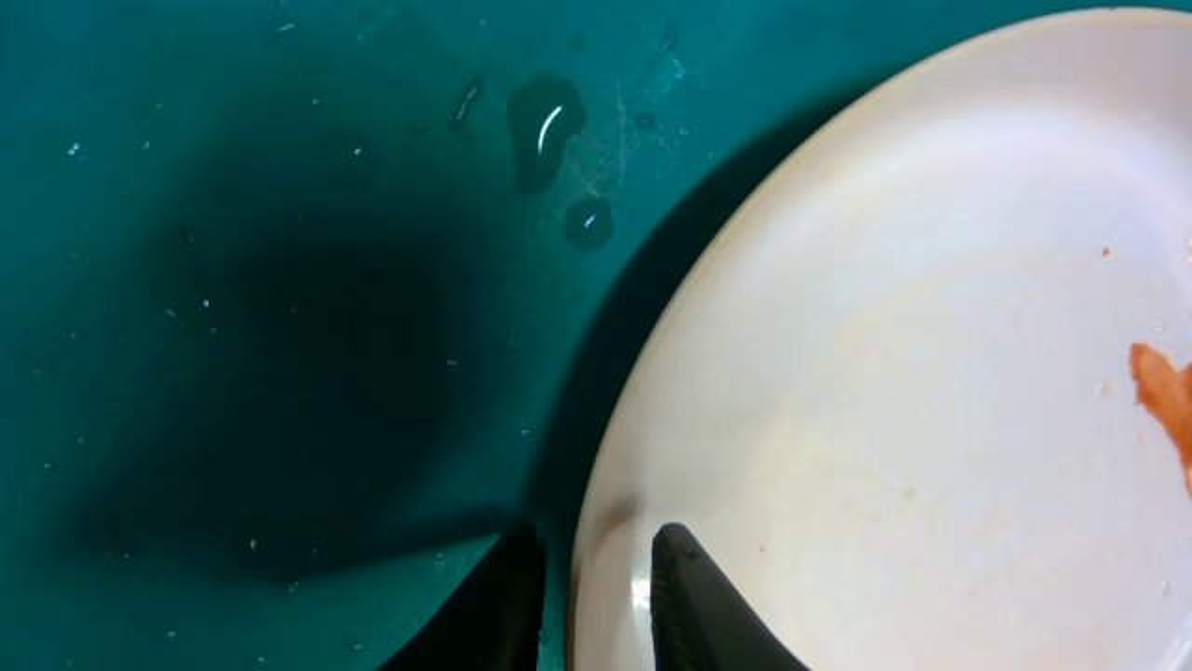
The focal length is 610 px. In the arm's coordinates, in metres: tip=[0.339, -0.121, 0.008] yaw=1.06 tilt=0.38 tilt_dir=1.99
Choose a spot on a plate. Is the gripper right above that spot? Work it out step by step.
Plate: pixel (883, 427)
Spot straight below the gripper: (583, 533)
Gap right in the image ≈ 0.056 m
Gap up in the image ≈ 0.015 m
Image right, in the arm's axes = (cos(yaw), sin(yaw)) = (cos(1.06), sin(1.06)) = (0.489, 0.872)
Image up, in the arm's axes = (-sin(yaw), cos(yaw)) = (-0.872, 0.489)
Move = gap right × image right + gap up × image up = 0.056 × (0.489, 0.872) + 0.015 × (-0.872, 0.489) = (0.014, 0.056) m
Target = tip + move = (0.339, -0.121) + (0.014, 0.056) = (0.353, -0.065) m
Distance to move = √(0.014² + 0.056²) = 0.058 m
Lined up (within 0.02 m)? 0.058 ≥ 0.02, so no
